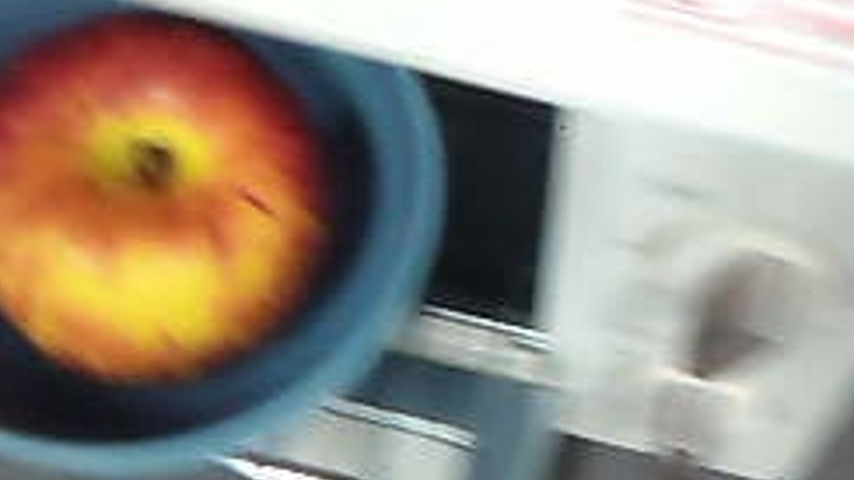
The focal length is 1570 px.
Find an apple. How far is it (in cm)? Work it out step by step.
Pixel: (138, 194)
Endpoints: (7, 63), (271, 328)
Span in the image = sqrt((271 - 7)^2 + (328 - 63)^2) = 374 px
True span ≈ 7.2 cm
Distance from the camera = focal length * true span / span in the image = 1570 * 7.2 / 374 = 30.2 cm
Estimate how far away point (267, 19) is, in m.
0.257
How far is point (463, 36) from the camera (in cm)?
25.7
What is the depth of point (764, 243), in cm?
29.2
